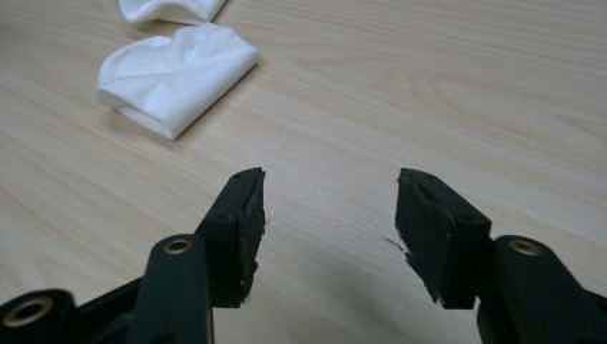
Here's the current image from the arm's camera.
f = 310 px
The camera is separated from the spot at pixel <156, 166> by 175mm.
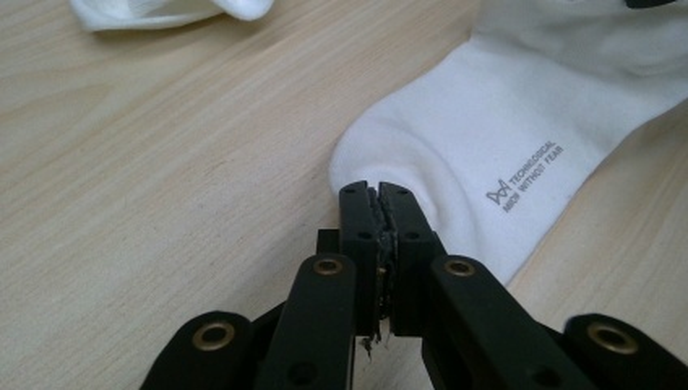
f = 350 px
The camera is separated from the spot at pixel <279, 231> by 123mm.
